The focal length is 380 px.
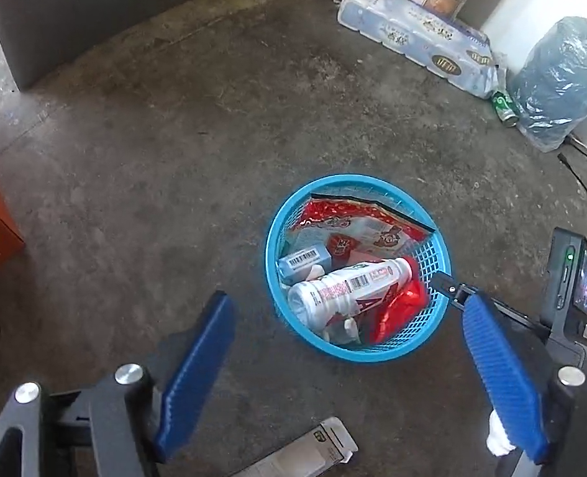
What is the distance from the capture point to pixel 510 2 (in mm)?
932

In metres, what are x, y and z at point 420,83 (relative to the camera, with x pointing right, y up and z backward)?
(0.347, 0.429, -0.954)

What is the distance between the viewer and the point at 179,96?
76.3 centimetres

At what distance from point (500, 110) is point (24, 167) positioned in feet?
4.041

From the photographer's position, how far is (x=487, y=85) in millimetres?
941

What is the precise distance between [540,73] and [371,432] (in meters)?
1.024

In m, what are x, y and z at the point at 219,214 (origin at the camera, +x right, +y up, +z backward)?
(-0.135, 0.042, -0.690)

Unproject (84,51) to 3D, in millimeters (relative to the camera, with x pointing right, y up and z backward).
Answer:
(-527, 431, -751)

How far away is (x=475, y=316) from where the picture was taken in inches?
4.10

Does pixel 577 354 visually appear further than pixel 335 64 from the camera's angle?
No

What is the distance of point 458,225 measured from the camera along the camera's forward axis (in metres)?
0.804

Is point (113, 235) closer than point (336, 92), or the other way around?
point (113, 235)

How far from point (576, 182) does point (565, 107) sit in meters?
0.278

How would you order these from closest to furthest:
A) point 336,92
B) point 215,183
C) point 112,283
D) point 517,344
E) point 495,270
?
point 517,344 < point 112,283 < point 215,183 < point 495,270 < point 336,92

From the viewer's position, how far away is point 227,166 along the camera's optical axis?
729mm

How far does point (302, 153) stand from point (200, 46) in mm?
385

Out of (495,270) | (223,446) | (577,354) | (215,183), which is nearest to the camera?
(577,354)

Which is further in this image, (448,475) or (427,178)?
(427,178)

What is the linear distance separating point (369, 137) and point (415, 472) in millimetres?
714

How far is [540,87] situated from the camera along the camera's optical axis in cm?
86.9

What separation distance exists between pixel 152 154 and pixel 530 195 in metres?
0.950

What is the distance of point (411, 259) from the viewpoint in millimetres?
554

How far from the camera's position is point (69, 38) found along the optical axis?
2.233 ft
